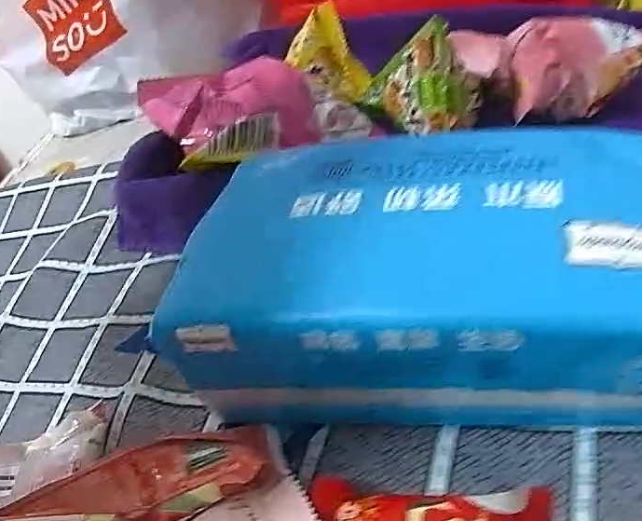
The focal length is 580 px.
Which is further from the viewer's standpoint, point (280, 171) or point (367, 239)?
point (280, 171)

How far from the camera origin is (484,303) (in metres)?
0.131

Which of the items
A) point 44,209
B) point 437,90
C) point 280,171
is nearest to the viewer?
point 280,171

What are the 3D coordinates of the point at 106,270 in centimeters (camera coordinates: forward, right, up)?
(30.2, -11.8, -0.1)

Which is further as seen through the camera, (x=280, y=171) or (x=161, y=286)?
(x=161, y=286)

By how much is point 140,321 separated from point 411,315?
160mm

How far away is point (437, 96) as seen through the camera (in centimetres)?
25.8

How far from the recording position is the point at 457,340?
0.135 metres

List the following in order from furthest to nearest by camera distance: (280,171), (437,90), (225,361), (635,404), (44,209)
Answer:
1. (44,209)
2. (437,90)
3. (280,171)
4. (225,361)
5. (635,404)

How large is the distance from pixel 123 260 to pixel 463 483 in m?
0.222

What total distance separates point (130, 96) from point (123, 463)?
15.09 inches

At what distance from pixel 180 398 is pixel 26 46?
16.11 inches

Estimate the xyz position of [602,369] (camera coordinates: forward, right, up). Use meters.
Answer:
(0.128, 0.069, -0.025)

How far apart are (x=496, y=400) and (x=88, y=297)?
0.723 ft

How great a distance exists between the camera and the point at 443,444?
164mm

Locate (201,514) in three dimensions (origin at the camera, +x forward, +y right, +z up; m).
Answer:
(0.156, -0.038, -0.072)

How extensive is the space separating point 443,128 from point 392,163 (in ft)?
0.312

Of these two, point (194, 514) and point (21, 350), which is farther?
point (21, 350)

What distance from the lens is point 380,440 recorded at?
0.172m

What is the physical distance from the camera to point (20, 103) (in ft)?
2.303

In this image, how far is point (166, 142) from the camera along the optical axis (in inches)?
12.02

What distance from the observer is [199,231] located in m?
0.186

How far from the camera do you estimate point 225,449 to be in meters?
0.161
